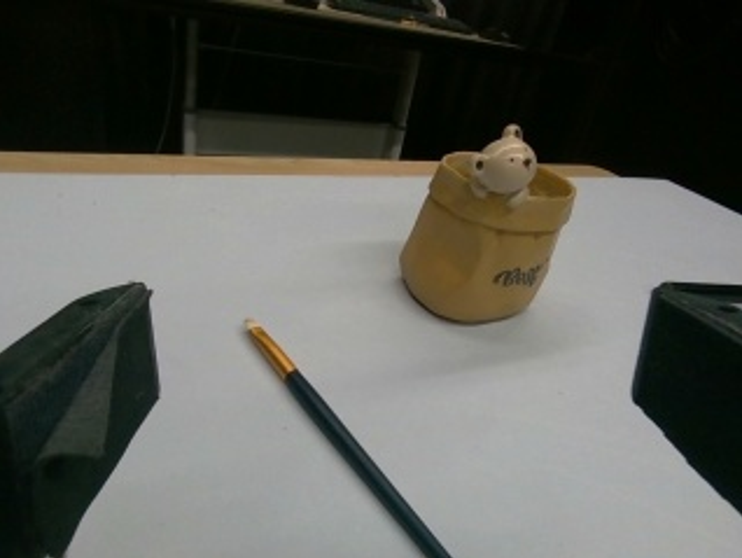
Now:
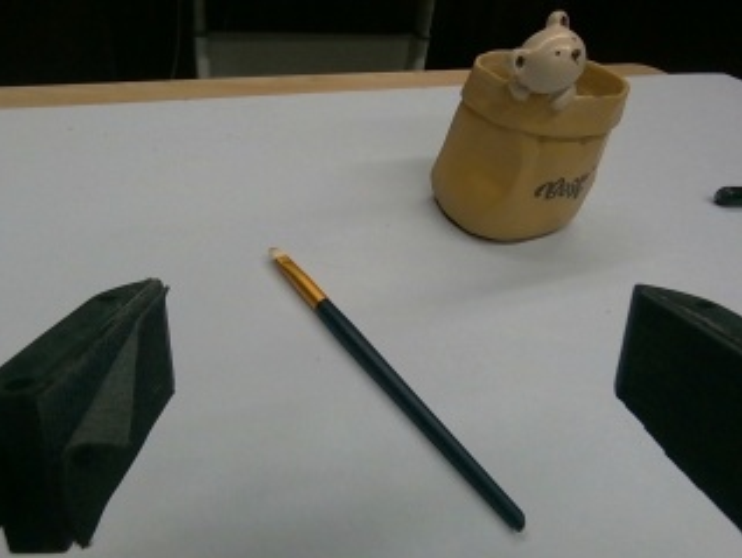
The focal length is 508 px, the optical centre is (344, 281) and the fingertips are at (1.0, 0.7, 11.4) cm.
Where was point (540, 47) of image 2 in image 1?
[497, 154]
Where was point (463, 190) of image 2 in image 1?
[428, 273]
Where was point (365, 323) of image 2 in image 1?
[332, 395]
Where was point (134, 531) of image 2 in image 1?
out of view
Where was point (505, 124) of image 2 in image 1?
[466, 217]
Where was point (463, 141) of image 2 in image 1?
[429, 229]
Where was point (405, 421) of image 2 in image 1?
[367, 493]
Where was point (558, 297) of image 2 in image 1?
[515, 378]
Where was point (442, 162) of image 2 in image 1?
[410, 247]
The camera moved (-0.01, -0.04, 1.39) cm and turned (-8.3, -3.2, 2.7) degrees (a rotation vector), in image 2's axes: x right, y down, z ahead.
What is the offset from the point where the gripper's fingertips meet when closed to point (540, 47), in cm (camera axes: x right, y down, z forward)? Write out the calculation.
In image 1: (497, 154)
Lens distortion: small
Corrected for the turn = (497, 154) rotated by (8.3, 3.2, -2.7) degrees = (529, 61)
Disparity in y = 61 - 47 = 14 px
Pixels from centre = 61 - 281 = -220 px
Depth = (focal length * move down - pixels from centre * move ahead) / disparity = (508 * (-0.04) - (-220) * 1.39) / 14 = (-20.32 - (-305.8)) / 14 = 285.48 / 14 = 20.4 cm
Right of the camera = (x - centre x) * depth / focal length = (540 - 344) * 20.4 / 508 = 7.9 cm
Down from the camera = (y - centre y) * depth / focal length = (47 - 281) * 20.4 / 508 = -9.4 cm
From the fingertips = (right, down, depth) - fingertips = (7.9, -9.4, 20.4) - (1.0, 0.7, 11.4) = (6.9, -10.1, 9.0) cm
Between the fingers? no
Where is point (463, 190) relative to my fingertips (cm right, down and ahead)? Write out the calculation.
In image 1: (428, 273)
Lens distortion: small
Corrected for the turn = (428, 273) rotated by (8.3, 3.2, -2.7) degrees = (457, 193)
Disparity in x = 457 - 463 = -6 px, too small to triangulate
Depth ~ 25.8 cm
Right of the camera = (x - centre x) * depth / focal length = (463 - 344) * 25.8 / 508 = 6.0 cm
Down from the camera = (y - centre y) * depth / focal length = (190 - 281) * 25.8 / 508 = -4.6 cm
From the fingertips = (right, down, depth) - fingertips = (6.0, -4.6, 25.8) - (1.0, 0.7, 11.4) = (5.0, -5.3, 14.4) cm
Between the fingers? no
